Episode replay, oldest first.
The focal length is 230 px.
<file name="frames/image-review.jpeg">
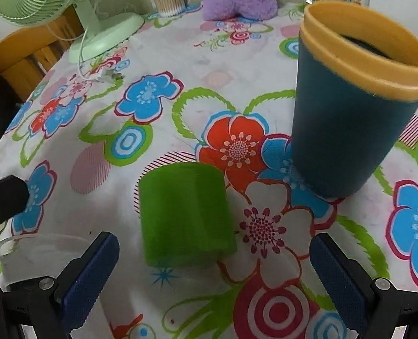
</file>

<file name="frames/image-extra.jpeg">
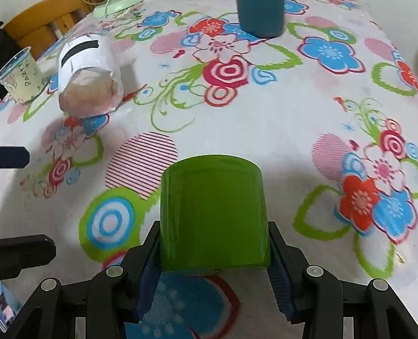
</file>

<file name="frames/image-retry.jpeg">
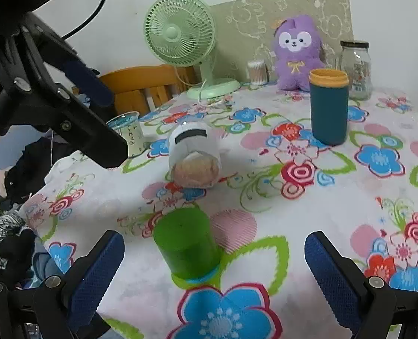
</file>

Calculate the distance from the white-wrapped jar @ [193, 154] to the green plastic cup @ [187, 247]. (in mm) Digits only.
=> 122
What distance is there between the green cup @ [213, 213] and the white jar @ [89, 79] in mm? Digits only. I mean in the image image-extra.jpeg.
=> 160
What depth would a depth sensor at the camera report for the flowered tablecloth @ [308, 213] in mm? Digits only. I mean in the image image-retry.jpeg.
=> 223
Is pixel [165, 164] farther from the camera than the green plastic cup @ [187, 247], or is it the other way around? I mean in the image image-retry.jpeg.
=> pixel [165, 164]
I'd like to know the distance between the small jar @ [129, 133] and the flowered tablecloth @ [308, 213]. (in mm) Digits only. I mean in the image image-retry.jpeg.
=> 327
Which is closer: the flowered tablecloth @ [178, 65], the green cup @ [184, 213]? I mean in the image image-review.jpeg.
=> green cup
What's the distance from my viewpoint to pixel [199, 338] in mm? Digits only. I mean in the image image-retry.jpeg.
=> 142
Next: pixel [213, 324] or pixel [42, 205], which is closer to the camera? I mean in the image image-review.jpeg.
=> pixel [213, 324]
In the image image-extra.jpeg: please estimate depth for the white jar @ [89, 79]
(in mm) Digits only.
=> 165
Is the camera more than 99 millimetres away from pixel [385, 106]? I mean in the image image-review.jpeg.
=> no
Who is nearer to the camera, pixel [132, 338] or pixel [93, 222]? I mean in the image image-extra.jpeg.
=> pixel [132, 338]
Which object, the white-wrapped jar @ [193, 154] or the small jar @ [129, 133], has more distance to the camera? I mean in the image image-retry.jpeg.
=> small jar
